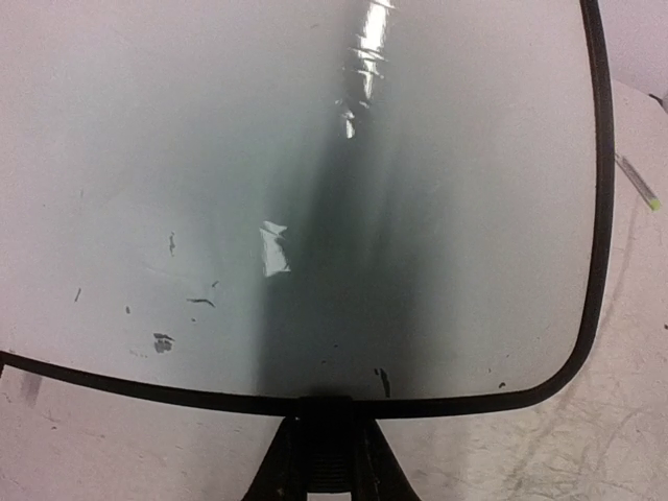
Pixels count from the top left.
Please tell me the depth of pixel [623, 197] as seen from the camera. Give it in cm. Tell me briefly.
22.5 cm or so.
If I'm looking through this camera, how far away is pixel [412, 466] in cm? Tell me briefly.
Roughly 13.1 cm.
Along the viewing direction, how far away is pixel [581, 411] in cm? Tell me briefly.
Roughly 13.9 cm.
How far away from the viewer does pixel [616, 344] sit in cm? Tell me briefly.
Maybe 15.8 cm.
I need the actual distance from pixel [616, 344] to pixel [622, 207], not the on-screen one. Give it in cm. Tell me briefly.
Somewhere around 12.9 cm.
